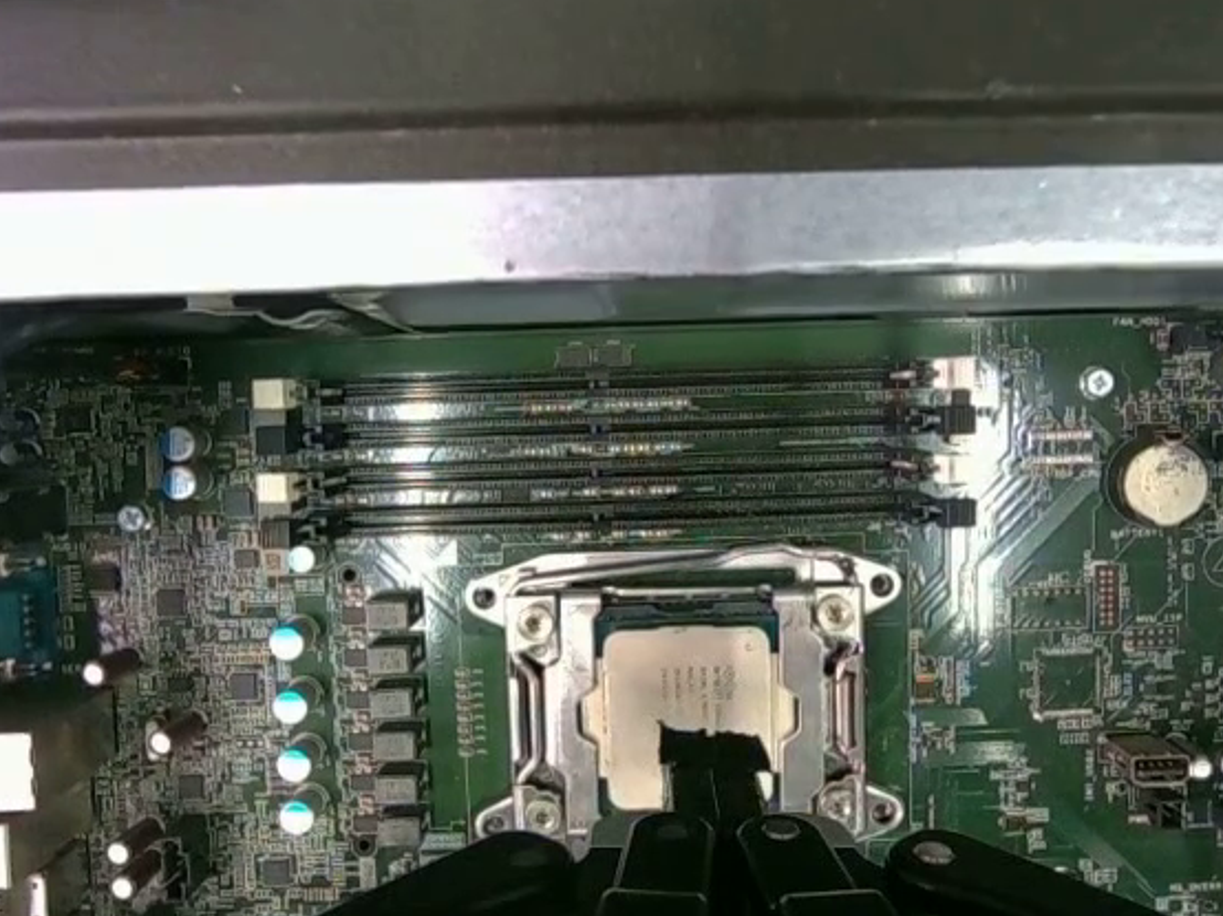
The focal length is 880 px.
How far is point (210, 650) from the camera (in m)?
0.210
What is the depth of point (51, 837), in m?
0.197
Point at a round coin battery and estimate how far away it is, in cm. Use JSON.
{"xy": [1162, 477], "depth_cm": 20.4}
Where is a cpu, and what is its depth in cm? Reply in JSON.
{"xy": [694, 696], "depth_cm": 20.4}
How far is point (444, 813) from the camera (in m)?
0.213
